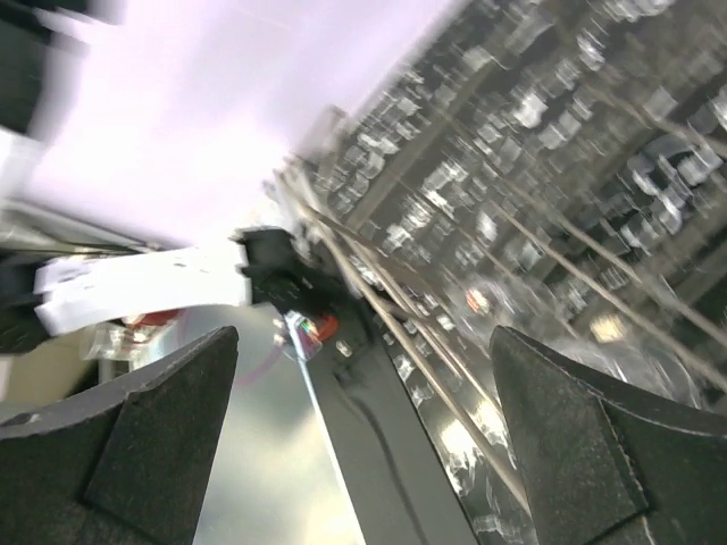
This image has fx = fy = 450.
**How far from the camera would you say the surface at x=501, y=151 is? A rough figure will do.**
50 cm

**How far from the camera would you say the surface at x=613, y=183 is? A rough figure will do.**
41 cm

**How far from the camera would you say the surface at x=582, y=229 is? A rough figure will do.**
42 cm

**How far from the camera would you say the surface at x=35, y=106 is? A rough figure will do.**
29 cm

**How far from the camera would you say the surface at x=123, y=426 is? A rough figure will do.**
8 cm

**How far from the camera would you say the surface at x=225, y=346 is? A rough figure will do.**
14 cm

